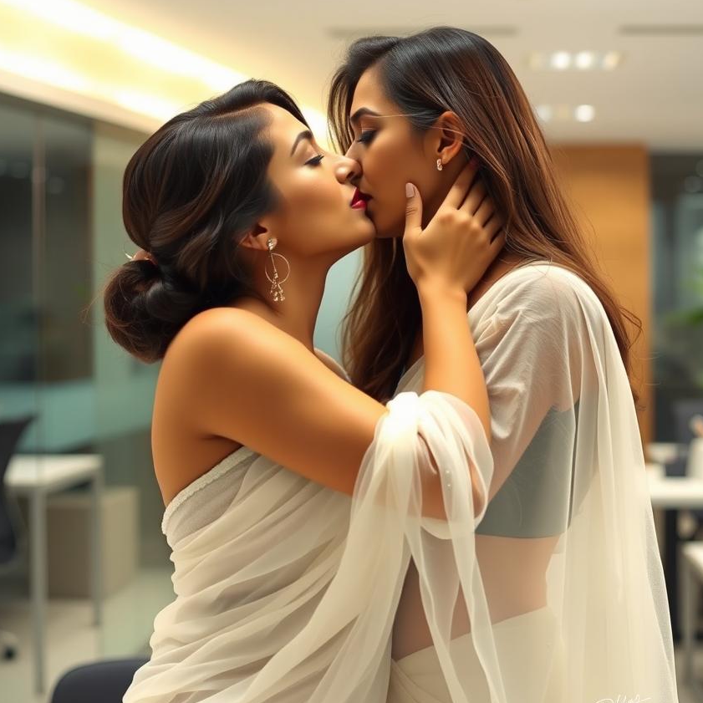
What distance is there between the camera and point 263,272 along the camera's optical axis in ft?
4.92

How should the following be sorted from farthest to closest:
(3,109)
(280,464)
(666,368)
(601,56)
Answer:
1. (666,368)
2. (601,56)
3. (3,109)
4. (280,464)

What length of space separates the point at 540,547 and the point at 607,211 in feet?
25.0

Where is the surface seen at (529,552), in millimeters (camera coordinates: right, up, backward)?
(241, -273, -1394)

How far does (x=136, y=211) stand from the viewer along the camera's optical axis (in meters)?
1.50

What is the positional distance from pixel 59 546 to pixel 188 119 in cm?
412

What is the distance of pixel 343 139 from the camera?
1775 mm

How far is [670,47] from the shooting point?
17.3ft

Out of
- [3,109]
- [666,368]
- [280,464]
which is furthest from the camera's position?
[666,368]

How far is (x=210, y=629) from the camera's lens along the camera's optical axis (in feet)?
4.50

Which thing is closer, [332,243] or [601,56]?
[332,243]

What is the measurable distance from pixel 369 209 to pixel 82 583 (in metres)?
4.05

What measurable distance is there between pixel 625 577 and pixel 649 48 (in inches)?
176

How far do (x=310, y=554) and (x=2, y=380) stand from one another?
3.24m

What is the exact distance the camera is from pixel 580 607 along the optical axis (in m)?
1.36

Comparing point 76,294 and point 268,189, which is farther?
point 76,294

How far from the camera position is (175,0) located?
14.4ft

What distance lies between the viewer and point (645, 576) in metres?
1.36

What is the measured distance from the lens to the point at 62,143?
4598 mm

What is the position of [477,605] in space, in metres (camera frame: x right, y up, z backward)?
(0.15, -0.31, -1.26)

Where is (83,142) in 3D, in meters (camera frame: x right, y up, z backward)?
(-1.23, 0.96, -4.76)

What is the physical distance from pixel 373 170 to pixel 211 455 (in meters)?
0.49

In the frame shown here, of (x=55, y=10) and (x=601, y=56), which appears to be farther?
(x=601, y=56)
